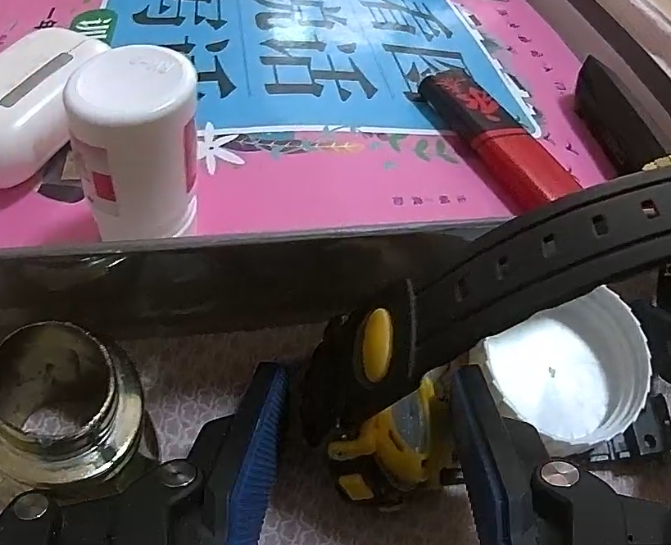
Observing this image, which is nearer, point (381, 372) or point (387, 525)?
point (381, 372)

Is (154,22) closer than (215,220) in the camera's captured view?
No

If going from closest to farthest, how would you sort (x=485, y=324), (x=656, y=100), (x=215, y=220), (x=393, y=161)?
(x=485, y=324) → (x=215, y=220) → (x=393, y=161) → (x=656, y=100)

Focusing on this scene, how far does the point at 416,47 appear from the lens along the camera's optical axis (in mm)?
195

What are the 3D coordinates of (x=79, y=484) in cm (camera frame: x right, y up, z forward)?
(-4.7, -3.9, 7.8)

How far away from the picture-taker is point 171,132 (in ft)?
0.288

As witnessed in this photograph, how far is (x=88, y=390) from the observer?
0.102 metres

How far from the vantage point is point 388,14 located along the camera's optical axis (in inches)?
8.16

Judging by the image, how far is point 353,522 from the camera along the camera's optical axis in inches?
4.13

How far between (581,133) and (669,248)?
15.1 centimetres

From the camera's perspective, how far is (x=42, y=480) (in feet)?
0.242

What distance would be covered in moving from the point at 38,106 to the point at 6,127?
0.010 m

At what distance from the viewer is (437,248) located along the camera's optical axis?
0.109 m

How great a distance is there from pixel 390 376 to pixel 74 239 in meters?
0.088

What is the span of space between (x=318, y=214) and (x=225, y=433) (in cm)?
6.6

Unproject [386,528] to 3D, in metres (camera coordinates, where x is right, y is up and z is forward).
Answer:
(0.011, -0.059, 0.106)

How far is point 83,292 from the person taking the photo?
0.093m

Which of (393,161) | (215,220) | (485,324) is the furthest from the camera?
(393,161)

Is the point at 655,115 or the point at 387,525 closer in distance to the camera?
the point at 387,525

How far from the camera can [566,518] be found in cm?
6.4

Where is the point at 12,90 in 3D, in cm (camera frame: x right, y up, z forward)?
(-9.0, 4.8, 11.2)

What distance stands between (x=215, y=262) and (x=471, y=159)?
102mm
